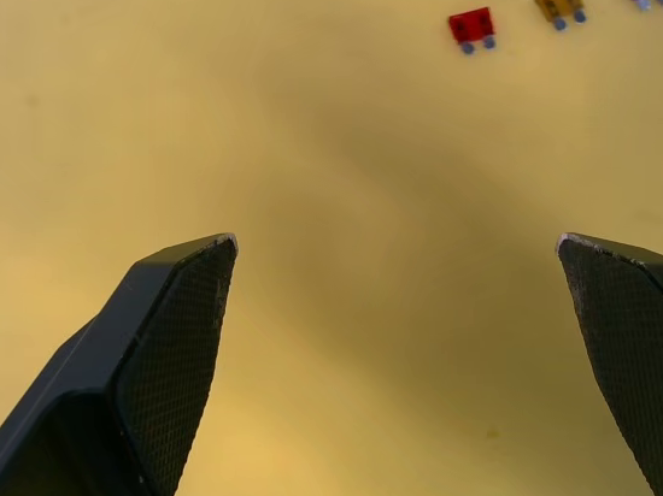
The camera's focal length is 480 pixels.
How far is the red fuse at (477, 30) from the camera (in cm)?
21.1
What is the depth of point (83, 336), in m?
0.062
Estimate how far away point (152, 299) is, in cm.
6.7
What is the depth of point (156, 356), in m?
0.065
